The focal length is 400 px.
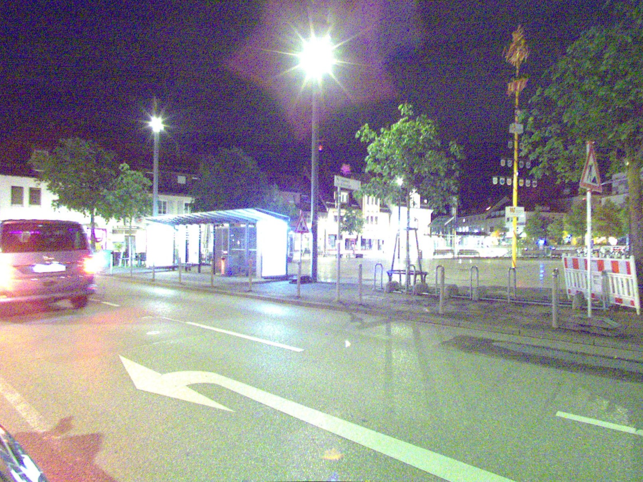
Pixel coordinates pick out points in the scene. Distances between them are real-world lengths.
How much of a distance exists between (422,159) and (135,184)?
19.3m

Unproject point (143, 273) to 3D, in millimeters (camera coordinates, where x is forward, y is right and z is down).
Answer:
(19788, -8788, 1581)

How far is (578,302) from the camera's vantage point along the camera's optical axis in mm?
9019

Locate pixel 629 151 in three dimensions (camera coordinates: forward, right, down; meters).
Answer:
(8.50, 6.53, -1.83)

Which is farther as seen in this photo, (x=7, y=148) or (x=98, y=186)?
(x=7, y=148)

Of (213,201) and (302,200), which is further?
(302,200)

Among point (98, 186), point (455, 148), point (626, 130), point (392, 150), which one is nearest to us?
point (626, 130)

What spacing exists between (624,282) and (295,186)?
47499 mm

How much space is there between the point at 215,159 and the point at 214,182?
3.01 m

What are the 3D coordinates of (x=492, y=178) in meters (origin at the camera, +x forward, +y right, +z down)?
(22.63, 9.65, -3.41)

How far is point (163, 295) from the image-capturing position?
11.8 metres

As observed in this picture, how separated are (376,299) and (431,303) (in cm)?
141

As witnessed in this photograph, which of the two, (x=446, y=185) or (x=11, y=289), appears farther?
(x=446, y=185)

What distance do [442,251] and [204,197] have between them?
22630mm

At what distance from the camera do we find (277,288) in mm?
12561

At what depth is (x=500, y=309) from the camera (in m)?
8.36

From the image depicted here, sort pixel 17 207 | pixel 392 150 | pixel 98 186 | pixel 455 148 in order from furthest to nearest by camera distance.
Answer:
pixel 17 207
pixel 98 186
pixel 455 148
pixel 392 150

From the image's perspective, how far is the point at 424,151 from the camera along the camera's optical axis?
12011mm

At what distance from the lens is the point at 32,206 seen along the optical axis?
1321 inches

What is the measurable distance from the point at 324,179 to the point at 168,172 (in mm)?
22817

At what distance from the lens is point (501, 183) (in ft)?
74.8

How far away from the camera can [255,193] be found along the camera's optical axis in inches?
1287

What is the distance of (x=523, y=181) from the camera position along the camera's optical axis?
23.3 m
